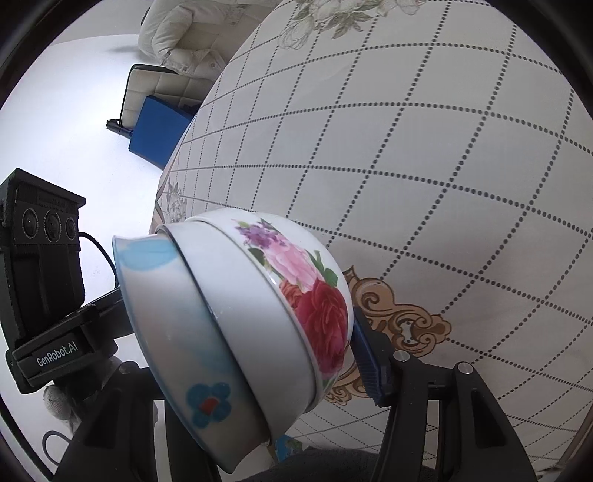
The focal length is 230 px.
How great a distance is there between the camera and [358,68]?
0.429ft

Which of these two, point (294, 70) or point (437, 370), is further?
point (294, 70)

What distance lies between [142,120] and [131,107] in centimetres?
11.5

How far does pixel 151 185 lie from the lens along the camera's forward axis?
888 mm

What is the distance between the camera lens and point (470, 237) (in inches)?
4.50

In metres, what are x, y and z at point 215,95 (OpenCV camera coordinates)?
(-0.117, -0.235, 0.269)

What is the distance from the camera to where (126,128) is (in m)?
0.784

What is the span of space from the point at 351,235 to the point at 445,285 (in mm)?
84

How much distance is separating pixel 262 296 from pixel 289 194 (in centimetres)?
16.6

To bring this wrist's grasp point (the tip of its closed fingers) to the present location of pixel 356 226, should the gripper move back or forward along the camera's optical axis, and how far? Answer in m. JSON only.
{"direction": "forward", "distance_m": 0.046}

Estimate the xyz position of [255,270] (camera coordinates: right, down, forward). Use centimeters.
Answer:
(-1.2, 0.6, 6.9)

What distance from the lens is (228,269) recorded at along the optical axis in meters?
0.065

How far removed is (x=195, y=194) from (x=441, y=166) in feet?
1.239

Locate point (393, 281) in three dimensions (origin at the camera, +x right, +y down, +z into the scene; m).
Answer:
(0.076, 0.022, 0.163)

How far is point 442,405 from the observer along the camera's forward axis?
2.32 inches

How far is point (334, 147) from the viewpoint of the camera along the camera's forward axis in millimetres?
169

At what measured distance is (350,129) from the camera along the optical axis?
6.08 inches

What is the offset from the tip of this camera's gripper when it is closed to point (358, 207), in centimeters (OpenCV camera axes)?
(4.9, -7.1, 4.0)

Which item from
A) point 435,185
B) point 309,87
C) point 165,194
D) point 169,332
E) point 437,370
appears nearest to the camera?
point 169,332

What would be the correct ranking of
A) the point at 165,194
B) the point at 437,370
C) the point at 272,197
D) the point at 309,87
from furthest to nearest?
the point at 165,194 > the point at 272,197 > the point at 309,87 > the point at 437,370

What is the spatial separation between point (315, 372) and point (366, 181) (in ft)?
0.450

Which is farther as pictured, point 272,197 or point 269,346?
point 272,197

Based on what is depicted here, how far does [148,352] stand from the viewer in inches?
1.75

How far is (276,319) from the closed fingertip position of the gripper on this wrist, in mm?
67

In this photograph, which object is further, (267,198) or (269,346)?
(267,198)

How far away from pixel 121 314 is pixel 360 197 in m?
0.167

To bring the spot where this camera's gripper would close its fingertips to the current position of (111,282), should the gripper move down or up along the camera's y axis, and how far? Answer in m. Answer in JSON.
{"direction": "down", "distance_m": 0.081}
